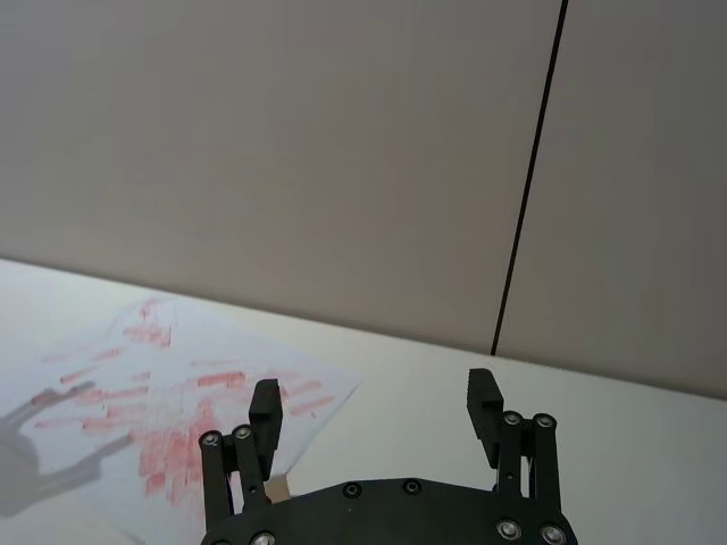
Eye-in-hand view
Looking at this photo, what's the depth of the spot at [80, 504]? No need to be exact.
Answer:
31 cm
What distance is the spot at [448, 281] from the camera at? No need to be exact.
Answer:
45 cm
What is the distance between the camera and the spot at [724, 221]? No need to be exact.
Answer:
34 cm
how far away is the spot at [684, 401] from the camera in this shot
No need to be exact.
Answer:
42 cm
what is distance of the spot at [93, 379] to the camera
No need to be exact.
Answer:
42 cm
Which is farther out, the spot at [609, 85] or the spot at [298, 45]?
Answer:
The spot at [298, 45]
The spot at [298, 45] is how far from the spot at [80, 504]? No need to be exact.
Answer:
38 cm
